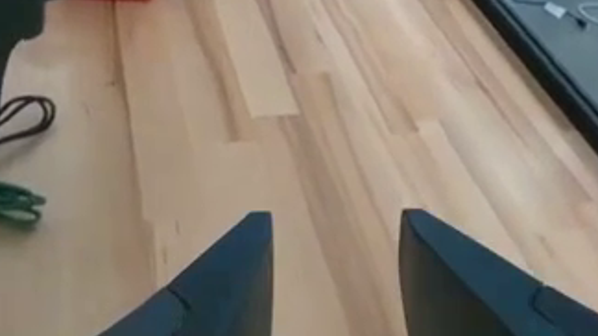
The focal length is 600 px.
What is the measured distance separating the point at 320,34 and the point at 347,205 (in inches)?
8.14

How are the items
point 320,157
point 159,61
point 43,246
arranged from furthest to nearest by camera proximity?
point 159,61
point 320,157
point 43,246

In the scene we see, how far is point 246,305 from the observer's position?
70 millimetres

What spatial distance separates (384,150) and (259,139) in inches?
3.94

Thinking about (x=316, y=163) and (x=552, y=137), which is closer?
(x=316, y=163)

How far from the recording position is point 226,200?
1.355 ft

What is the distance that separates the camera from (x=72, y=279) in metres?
0.35

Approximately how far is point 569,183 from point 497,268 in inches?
17.68

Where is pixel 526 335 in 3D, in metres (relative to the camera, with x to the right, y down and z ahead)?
(0.024, 0.018, 0.066)

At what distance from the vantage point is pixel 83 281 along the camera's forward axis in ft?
1.16

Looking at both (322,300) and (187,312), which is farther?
(322,300)

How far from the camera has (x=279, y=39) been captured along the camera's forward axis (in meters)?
0.55

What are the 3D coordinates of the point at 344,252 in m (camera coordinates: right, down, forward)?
(0.030, 0.055, 0.403)

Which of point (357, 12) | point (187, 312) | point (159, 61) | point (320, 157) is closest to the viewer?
point (187, 312)

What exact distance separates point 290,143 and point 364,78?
0.11m

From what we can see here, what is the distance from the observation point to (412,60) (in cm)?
56.6

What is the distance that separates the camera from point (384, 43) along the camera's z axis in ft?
1.89

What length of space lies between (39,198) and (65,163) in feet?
0.15

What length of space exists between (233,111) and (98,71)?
0.11 m

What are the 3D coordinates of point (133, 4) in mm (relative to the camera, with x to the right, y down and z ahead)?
(-154, -152, 544)

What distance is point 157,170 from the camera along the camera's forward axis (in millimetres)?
419

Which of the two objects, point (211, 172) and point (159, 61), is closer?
point (211, 172)

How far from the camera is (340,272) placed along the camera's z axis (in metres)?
0.39
